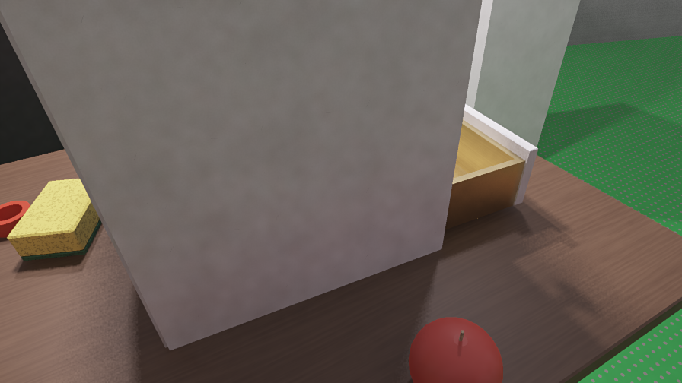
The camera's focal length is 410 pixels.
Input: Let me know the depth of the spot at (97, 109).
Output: Estimated at 235 millimetres.
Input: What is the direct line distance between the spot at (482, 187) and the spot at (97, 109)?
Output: About 366 millimetres, straight-line.
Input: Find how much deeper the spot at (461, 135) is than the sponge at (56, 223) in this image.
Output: Estimated 83 millimetres.
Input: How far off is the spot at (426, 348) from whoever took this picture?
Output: I'd estimate 298 millimetres.
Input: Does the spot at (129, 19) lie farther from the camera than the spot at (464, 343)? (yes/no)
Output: No
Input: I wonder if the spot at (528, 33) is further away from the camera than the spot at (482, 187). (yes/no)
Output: Yes
